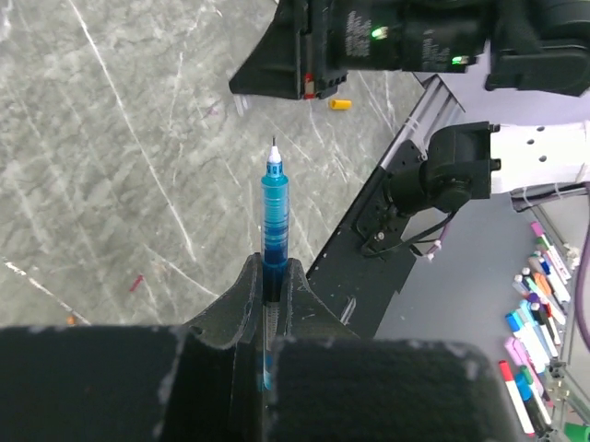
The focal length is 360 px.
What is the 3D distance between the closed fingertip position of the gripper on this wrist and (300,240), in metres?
0.267

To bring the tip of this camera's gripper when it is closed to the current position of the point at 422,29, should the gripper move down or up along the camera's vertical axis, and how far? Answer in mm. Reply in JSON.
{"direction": "up", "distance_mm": 153}

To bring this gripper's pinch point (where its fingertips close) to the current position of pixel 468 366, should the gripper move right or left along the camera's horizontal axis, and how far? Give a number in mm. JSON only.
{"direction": "right", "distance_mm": 21}

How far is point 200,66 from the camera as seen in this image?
1.298 feet

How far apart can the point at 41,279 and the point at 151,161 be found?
0.136 m

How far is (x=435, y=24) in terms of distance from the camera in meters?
0.247

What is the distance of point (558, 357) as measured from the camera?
650 millimetres

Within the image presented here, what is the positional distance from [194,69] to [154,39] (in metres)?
0.048

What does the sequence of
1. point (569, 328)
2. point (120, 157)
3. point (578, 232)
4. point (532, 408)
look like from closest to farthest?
point (120, 157) < point (532, 408) < point (569, 328) < point (578, 232)

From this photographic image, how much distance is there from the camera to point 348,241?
17.84 inches

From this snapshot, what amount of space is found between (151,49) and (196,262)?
0.225 meters

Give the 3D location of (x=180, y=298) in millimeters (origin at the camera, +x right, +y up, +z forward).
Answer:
(-104, -69, 330)

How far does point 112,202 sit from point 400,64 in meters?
0.266

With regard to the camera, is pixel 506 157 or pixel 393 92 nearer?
pixel 506 157

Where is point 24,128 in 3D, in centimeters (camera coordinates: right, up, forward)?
(-22.1, 7.8, 29.3)

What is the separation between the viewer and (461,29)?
0.795ft

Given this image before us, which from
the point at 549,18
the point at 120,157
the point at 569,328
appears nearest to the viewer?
the point at 549,18

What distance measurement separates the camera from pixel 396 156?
0.536 meters

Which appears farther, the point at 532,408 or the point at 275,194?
the point at 532,408

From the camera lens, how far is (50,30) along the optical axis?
320mm

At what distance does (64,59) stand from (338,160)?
12.45 inches

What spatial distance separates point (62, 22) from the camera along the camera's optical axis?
32.7cm

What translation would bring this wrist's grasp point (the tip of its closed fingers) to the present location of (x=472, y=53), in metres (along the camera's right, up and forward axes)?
(0.131, 0.136, 0.101)

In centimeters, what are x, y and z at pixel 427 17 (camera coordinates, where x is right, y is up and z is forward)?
(9.2, 14.3, 24.7)

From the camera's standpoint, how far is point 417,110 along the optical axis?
601mm

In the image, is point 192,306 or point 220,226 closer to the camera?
point 192,306

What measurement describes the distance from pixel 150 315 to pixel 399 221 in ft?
1.111
